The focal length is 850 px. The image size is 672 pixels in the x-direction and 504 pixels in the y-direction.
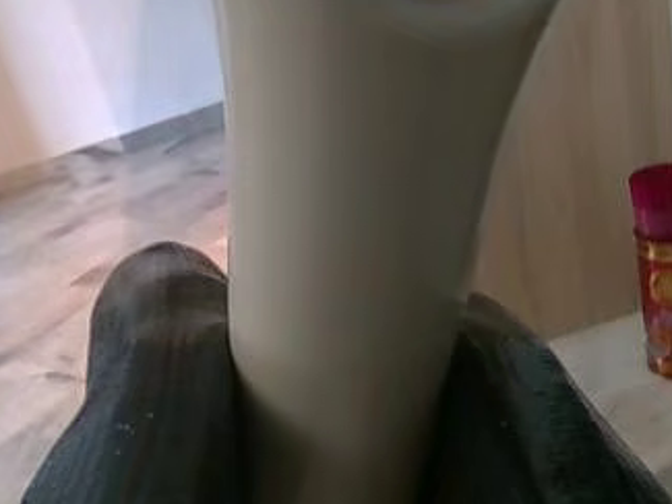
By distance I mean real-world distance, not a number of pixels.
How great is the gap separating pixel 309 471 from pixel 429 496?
1.4 cm

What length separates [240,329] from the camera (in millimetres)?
73

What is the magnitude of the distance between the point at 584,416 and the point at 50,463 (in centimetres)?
4.5

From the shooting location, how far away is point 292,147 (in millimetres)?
61

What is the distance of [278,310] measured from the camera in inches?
2.70

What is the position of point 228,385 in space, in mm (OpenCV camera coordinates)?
(-9, 12, 72)

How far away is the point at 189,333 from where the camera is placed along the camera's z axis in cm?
7.5

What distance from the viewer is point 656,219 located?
1.21 meters

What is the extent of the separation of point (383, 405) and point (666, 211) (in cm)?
122.1

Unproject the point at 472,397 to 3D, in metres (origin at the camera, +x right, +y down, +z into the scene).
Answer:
(0.012, 0.013, 0.078)

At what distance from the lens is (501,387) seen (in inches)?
2.99

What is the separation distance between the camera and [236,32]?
0.06m

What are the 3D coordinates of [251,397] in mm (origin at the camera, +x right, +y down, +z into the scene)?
(-8, 13, 75)

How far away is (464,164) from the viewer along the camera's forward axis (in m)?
0.06

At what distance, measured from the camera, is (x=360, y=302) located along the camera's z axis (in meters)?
0.07
